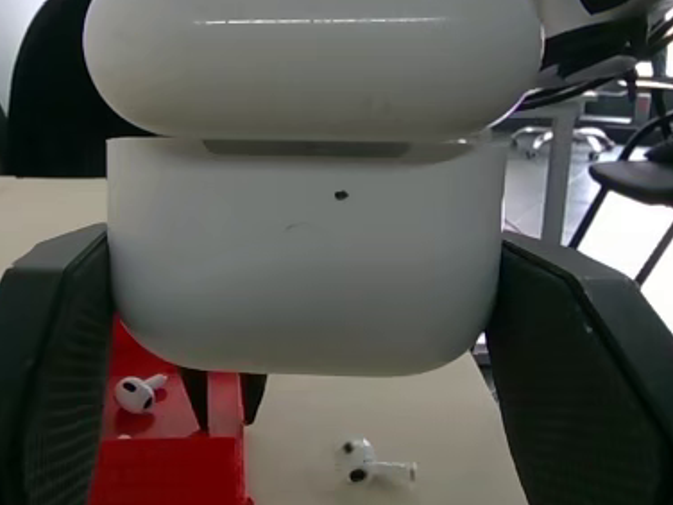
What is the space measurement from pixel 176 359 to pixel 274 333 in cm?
1.4

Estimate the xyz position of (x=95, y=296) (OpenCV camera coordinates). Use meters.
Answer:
(-0.029, 0.005, 0.084)

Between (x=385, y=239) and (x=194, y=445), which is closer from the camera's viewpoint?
(x=385, y=239)

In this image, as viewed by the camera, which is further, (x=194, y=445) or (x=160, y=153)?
(x=194, y=445)

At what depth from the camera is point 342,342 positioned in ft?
0.289

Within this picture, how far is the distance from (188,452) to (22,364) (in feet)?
0.664

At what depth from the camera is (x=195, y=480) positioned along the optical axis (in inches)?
10.17

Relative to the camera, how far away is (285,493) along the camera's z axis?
11.31 inches

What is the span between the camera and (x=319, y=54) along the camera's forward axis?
0.248 ft

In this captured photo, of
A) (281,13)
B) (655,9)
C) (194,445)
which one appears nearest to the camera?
(281,13)

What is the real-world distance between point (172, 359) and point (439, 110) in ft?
0.150

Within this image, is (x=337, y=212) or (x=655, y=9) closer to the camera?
(x=337, y=212)

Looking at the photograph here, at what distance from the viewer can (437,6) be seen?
77 mm

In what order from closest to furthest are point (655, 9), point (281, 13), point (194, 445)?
point (281, 13) < point (194, 445) < point (655, 9)

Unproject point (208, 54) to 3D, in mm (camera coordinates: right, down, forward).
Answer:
(-14, -22, 75)

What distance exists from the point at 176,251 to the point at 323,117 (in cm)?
2.4

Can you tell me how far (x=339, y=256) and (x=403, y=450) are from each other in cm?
25.2

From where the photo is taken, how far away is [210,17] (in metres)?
0.075

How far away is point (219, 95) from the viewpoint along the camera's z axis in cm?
7.7

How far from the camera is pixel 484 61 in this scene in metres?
0.078

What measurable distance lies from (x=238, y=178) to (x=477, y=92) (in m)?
0.029

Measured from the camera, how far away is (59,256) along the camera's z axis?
8.1 cm

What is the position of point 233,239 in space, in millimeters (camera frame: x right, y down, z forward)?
(-12, -2, 84)
